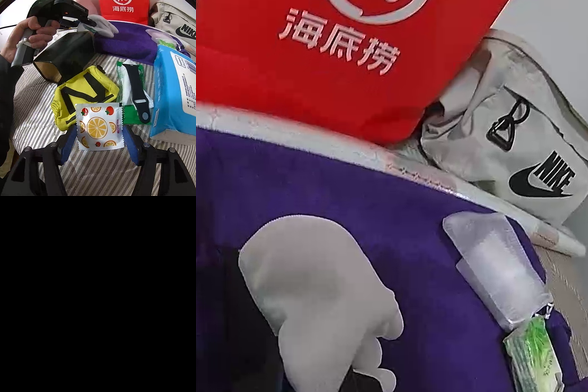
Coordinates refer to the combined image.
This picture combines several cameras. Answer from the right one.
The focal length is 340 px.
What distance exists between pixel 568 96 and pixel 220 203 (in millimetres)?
402

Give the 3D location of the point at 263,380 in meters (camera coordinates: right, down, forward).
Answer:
(-0.032, 0.048, 0.075)

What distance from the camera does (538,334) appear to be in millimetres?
258

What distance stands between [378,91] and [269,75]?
9.4cm

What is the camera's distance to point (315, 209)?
0.223 metres

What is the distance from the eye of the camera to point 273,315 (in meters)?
0.089

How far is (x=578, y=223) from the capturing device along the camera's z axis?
0.680m

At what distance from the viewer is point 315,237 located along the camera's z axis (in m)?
0.109

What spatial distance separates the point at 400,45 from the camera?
26.5 centimetres

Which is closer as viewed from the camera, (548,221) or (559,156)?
(559,156)

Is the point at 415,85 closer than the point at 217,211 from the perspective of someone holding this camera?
No

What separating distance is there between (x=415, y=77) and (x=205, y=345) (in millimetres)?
265

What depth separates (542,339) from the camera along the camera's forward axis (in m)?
0.259

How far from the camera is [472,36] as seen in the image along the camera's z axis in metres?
0.277

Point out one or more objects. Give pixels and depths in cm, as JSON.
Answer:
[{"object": "pale grey glove", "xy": [320, 313], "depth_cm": 9.0}, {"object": "purple towel", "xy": [428, 230], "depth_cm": 28.1}]

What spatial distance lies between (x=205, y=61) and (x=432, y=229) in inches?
8.96

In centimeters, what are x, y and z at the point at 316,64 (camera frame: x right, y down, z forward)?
(-5.4, -10.7, 25.6)
